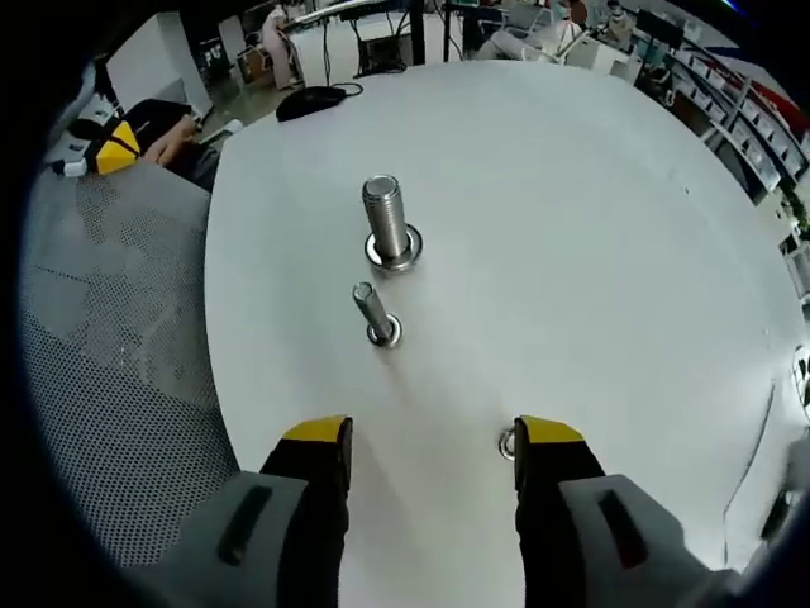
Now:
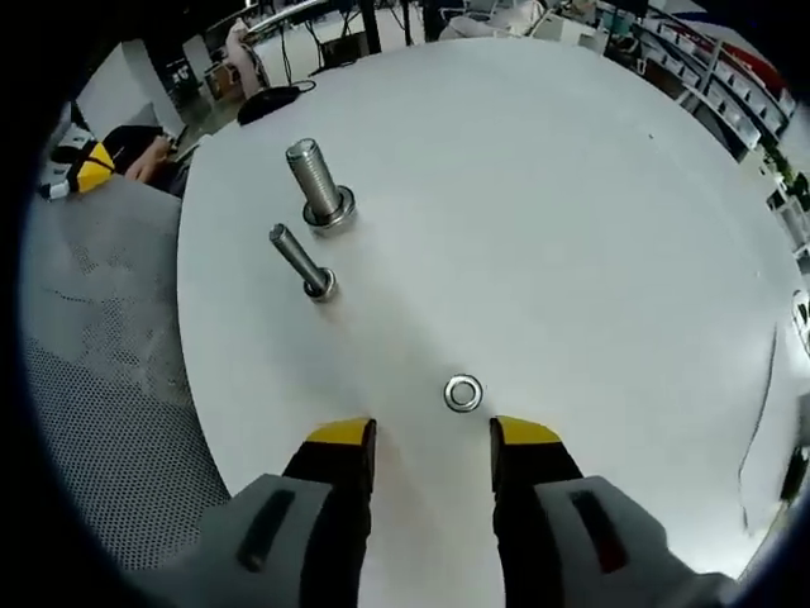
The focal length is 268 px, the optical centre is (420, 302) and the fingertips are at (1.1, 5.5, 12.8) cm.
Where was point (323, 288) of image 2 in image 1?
[388, 337]
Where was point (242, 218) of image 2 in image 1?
[278, 221]
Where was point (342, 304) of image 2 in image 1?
[403, 353]
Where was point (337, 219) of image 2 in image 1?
[403, 264]
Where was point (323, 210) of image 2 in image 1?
[389, 252]
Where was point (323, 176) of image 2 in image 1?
[398, 219]
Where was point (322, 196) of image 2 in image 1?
[392, 240]
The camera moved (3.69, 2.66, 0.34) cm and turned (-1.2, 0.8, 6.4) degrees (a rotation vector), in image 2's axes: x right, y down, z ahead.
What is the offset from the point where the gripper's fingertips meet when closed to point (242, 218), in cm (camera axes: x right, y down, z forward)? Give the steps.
Match in image 1: (278, 221)
Lens distortion: too large to triangulate
Estimated depth ≈ 19.6 cm
Right of the camera ≈ -16.3 cm
Down from the camera ≈ -7.6 cm
Offset = (right, down, depth) − fingertips = (-16.3, -7.6, 19.6) − (1.1, 5.5, 12.8) = (-17.4, -13.1, 6.8) cm
Would closing now pinch that exact spot? no
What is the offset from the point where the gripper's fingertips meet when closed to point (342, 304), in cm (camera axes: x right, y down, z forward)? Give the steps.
Match in image 1: (403, 353)
Lens distortion: small
Corrected for the turn = (403, 353) rotated by (1.2, -0.8, -6.4) degrees = (405, 349)
Disparity in x = 405 − 342 = 63 px
Pixels from centre = 405 − 420 = -15 px
Depth = (focal length × move right − pixels from centre × move ahead) ÷ disparity = (268 × 3.69 − (-15) × 0.34) ÷ 63 = (988.92 − (-5.1)) ÷ 63 = 994.02 ÷ 63 = 15.8 cm
Right of the camera ≈ -4.8 cm
Down from the camera ≈ 0.1 cm
Offset = (right, down, depth) − fingertips = (-4.8, 0.1, 15.8) − (1.1, 5.5, 12.8) = (-5.9, -5.4, 3.0) cm
Would closing now pinch that exact spot? no
